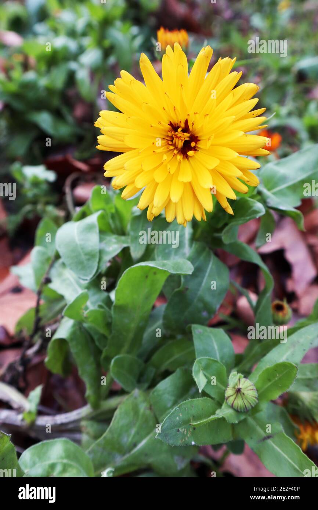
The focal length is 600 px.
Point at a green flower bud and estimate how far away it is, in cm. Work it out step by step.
Position in the image: (241, 393)
Endpoints: (232, 372), (247, 410)
Apparent span = √((247 − 232)² + (410 − 372)²) = 41 px
Actual span ≈ 1.7 cm
Distance from the camera = focal length × actual span / apparent span = 600 × 1.7 / 41 = 24.9 cm
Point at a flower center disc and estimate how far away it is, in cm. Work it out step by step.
Position in the image: (182, 139)
Endpoints: (170, 121), (191, 155)
Apparent span = √((191 − 170)² + (155 − 121)²) = 40 px
Actual span ≈ 1.6 cm
Distance from the camera = focal length × actual span / apparent span = 600 × 1.6 / 40 = 24.0 cm
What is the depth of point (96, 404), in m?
0.29
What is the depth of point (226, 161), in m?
0.22
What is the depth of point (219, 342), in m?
0.27
